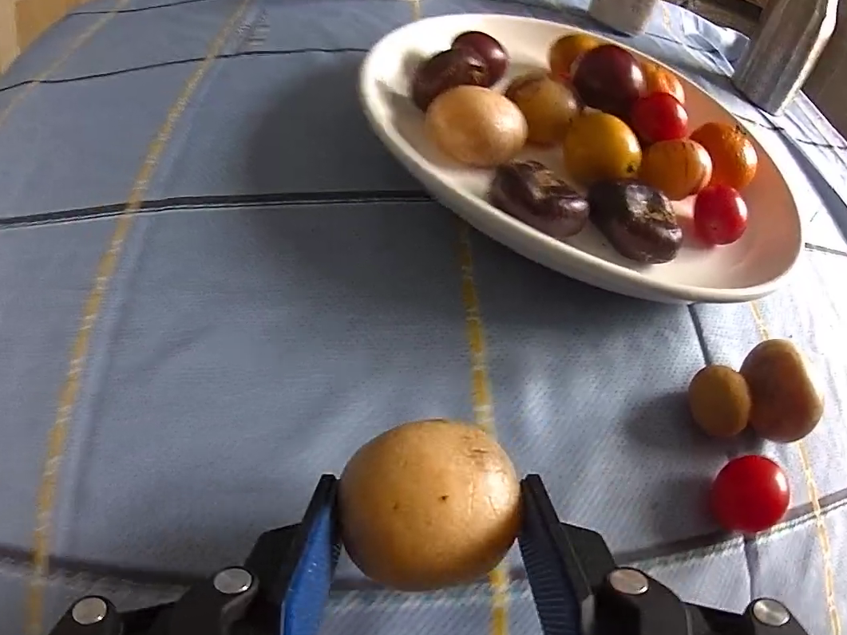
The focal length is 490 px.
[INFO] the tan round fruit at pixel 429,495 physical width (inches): 1.6
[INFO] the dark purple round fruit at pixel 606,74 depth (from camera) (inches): 8.2
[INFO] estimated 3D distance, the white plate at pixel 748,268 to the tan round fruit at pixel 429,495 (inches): 8.0
